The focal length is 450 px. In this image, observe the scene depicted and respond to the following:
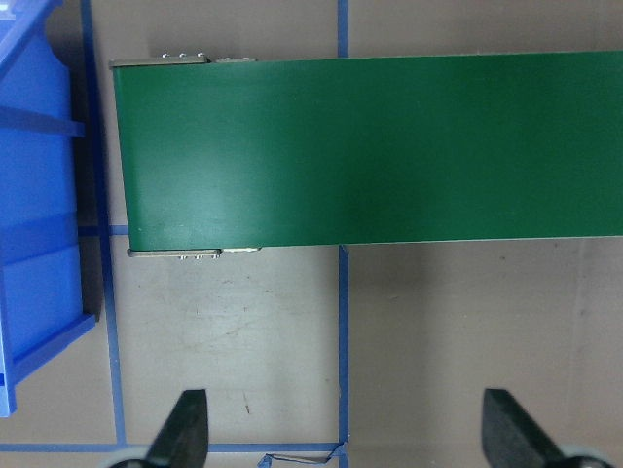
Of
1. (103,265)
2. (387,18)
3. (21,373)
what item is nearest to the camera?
(21,373)

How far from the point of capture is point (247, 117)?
14.09 inches

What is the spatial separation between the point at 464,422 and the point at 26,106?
0.498 meters

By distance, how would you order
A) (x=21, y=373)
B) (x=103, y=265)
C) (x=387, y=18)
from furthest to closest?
1. (x=103, y=265)
2. (x=387, y=18)
3. (x=21, y=373)

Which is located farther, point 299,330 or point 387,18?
point 299,330

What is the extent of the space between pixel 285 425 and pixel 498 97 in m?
0.373

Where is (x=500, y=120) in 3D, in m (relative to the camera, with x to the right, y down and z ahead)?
(0.146, -0.089, 0.356)

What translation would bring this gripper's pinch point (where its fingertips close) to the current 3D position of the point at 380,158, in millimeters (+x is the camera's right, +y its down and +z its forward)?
(40, -118, 201)

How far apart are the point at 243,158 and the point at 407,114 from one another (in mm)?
135

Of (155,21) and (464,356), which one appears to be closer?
(155,21)

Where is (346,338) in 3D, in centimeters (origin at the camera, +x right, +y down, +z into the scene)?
(3.1, 10.7, 45.6)

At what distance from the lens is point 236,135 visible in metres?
0.360

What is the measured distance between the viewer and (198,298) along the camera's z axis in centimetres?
45.1

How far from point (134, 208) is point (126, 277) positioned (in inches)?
4.28

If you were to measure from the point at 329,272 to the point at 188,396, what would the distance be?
312 mm

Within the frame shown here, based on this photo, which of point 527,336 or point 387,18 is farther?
point 527,336

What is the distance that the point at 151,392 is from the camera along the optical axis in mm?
467

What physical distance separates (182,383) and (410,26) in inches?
16.27

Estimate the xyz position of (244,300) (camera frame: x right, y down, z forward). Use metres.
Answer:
(-0.071, 0.068, 0.451)

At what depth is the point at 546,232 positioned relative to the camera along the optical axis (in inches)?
14.48

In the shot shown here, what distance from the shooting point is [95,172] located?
432 mm

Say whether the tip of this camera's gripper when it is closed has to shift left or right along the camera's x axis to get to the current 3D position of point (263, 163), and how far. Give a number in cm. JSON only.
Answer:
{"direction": "left", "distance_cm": 5.4}

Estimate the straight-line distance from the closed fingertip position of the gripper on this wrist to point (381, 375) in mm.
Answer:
319

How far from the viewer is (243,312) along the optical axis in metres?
0.453

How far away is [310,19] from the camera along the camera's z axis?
1.341 ft

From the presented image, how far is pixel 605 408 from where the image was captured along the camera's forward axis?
0.468 meters

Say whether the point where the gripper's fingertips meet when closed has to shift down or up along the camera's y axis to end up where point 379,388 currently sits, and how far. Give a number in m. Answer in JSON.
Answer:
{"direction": "down", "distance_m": 0.102}
